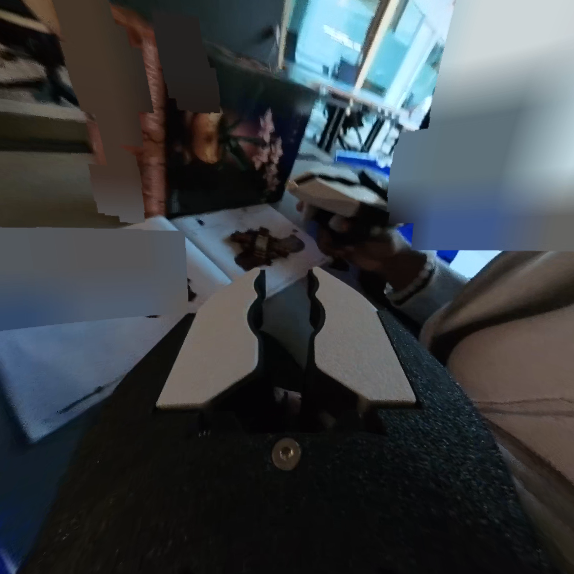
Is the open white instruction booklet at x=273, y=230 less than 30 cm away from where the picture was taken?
Nope

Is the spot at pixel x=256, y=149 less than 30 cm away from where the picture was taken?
Nope

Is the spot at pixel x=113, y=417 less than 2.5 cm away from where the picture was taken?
Nope

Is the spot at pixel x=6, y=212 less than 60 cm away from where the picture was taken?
Yep

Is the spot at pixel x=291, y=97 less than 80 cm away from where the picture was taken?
Yep

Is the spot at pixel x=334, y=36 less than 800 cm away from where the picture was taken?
Yep

